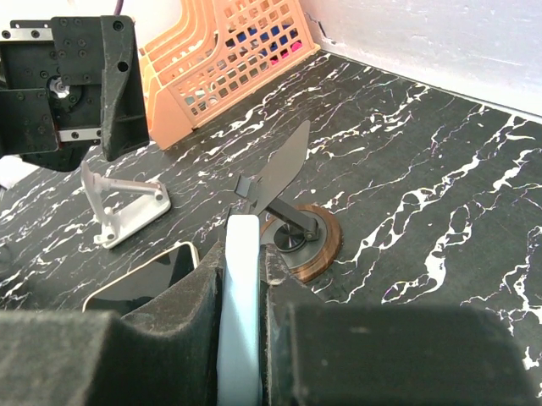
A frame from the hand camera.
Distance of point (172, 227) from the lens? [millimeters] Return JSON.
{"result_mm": 475}
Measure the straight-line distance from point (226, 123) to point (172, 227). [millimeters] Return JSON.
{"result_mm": 210}
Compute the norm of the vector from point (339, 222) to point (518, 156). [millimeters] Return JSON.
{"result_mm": 169}
